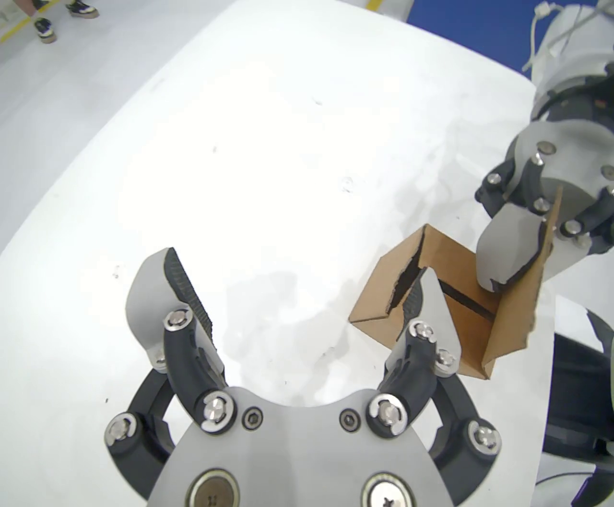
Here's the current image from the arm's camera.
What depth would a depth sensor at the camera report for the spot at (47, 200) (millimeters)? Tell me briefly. Somewhere near 237 millimetres.
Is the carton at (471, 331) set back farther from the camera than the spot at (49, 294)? Nope
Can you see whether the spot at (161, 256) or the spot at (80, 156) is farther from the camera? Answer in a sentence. The spot at (80, 156) sits farther back.
